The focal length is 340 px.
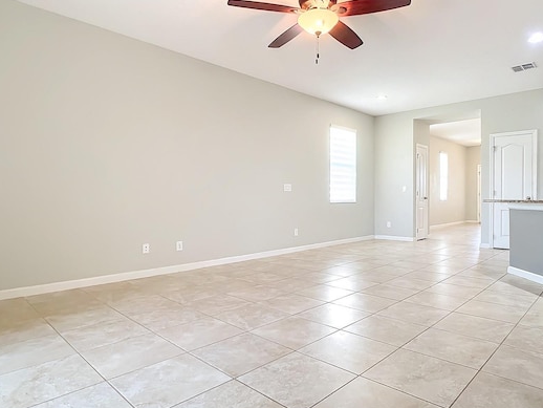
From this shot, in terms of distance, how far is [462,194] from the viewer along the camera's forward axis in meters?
12.4

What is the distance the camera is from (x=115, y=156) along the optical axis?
4.17 meters

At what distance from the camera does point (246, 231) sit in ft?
17.9

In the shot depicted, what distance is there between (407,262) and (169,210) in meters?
3.51

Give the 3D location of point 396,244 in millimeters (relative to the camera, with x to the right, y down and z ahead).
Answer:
(2636, 857, 7006)

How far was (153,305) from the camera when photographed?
323 cm

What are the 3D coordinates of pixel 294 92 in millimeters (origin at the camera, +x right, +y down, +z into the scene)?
(423, -2024, 6201)

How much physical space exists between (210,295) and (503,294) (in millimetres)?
2969

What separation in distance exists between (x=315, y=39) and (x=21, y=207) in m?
3.66

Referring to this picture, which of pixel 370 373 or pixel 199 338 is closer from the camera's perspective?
pixel 370 373

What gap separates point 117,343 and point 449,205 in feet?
38.0

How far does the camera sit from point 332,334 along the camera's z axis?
2436mm

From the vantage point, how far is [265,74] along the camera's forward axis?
5.43 m

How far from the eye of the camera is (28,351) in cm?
233

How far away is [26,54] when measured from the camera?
142 inches

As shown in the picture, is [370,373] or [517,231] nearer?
[370,373]

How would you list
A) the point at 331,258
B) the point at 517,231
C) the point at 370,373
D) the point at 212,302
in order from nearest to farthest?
the point at 370,373, the point at 212,302, the point at 517,231, the point at 331,258

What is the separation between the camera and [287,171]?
240 inches

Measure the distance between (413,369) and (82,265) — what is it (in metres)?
3.56

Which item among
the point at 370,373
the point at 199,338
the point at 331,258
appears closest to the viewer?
the point at 370,373

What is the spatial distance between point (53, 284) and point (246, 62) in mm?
3648

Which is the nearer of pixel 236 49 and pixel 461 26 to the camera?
pixel 461 26

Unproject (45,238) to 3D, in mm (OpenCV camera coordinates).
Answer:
(-2323, 357, 3722)
